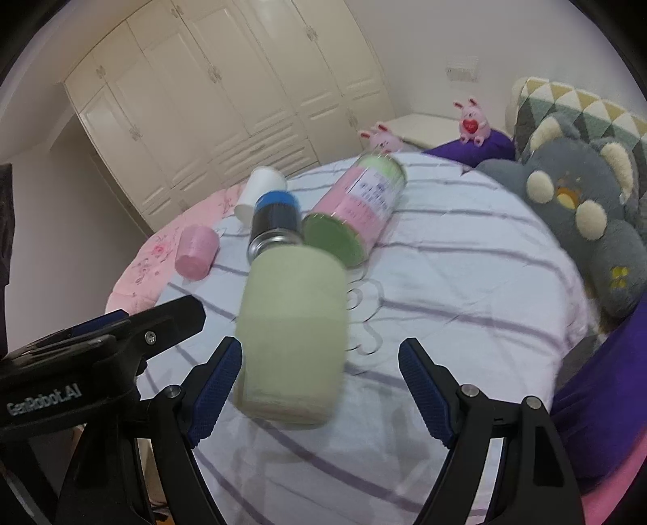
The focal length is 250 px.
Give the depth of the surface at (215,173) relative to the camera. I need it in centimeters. 174.7cm from the camera.
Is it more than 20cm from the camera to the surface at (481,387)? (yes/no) No
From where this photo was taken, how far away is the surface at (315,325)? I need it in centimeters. It's 13.9cm away.
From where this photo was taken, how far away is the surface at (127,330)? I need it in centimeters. It's about 6.8cm away.
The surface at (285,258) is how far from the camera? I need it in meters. About 0.159m.
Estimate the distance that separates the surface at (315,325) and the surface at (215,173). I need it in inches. Looks like 78.7in.
